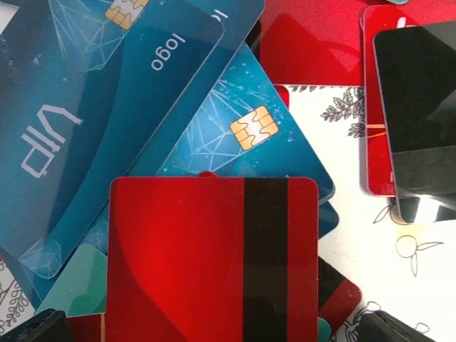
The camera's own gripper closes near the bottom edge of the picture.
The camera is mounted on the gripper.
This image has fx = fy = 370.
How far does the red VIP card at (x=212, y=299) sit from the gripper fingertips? About 0.4 in.
